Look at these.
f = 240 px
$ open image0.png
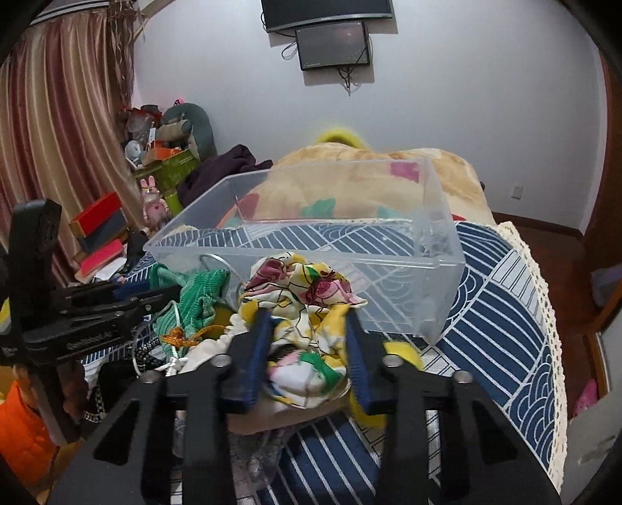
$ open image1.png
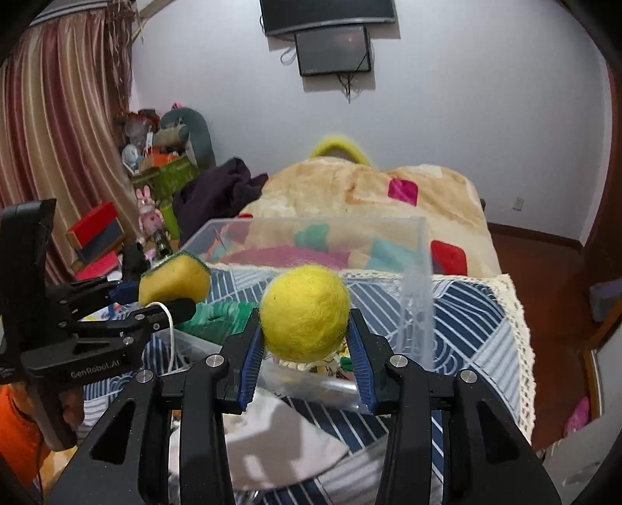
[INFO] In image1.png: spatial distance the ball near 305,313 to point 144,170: 165 centimeters.
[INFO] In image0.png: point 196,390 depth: 6 centimeters.
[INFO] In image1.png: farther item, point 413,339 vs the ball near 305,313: Point 413,339.
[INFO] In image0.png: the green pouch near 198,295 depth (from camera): 15 centimeters.
